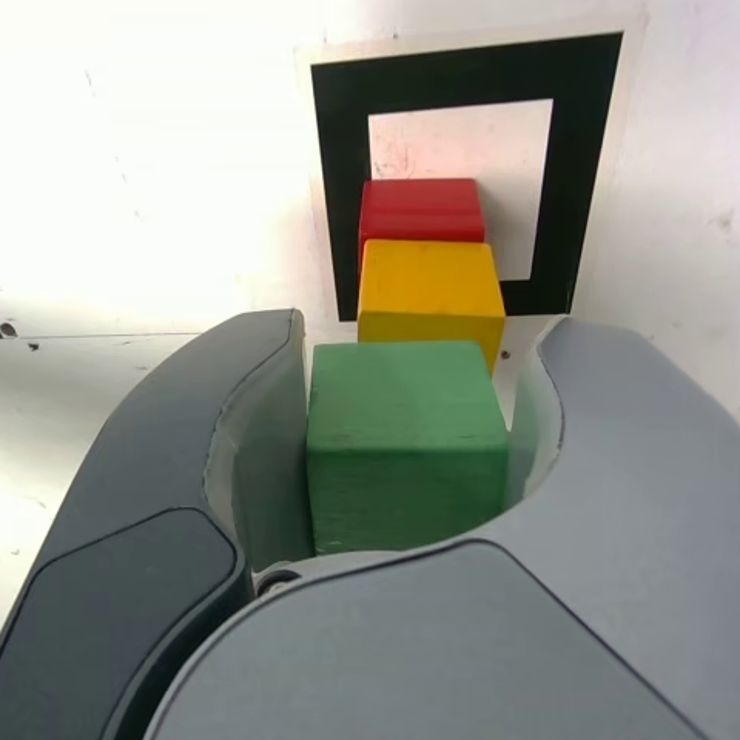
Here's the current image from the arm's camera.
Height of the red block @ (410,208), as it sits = 0.039 m
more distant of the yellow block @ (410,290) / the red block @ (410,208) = the red block
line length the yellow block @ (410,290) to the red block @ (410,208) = 0.045 m
